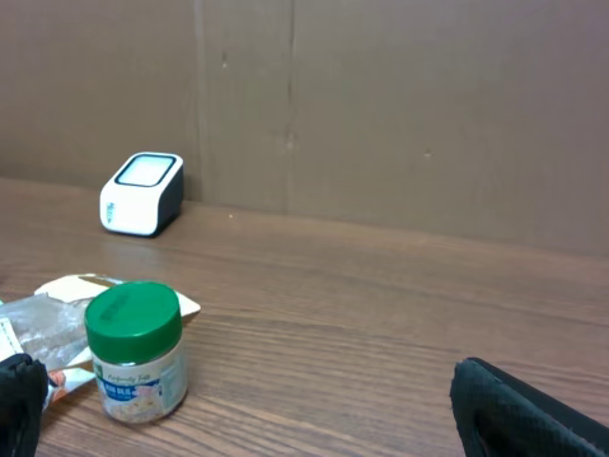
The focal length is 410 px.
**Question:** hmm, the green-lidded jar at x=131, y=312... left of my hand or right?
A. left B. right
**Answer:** A

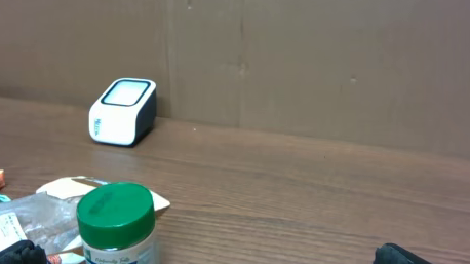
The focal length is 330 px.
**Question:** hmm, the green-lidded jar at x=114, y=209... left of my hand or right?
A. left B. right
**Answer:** A

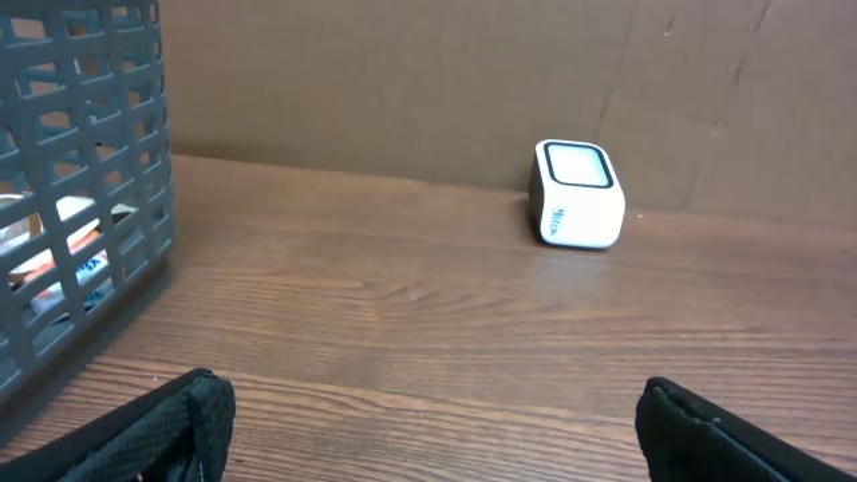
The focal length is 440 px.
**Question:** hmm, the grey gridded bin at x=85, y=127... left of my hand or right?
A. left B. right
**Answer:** A

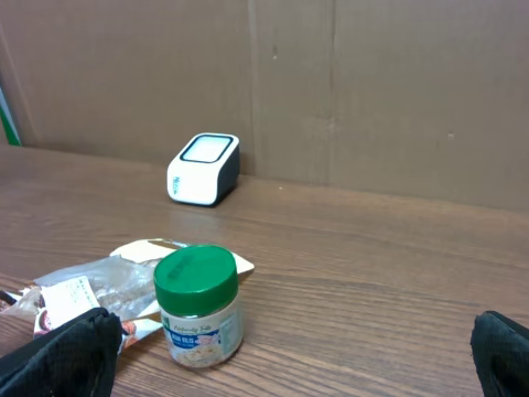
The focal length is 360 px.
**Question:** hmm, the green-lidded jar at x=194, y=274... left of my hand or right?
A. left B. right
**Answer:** A

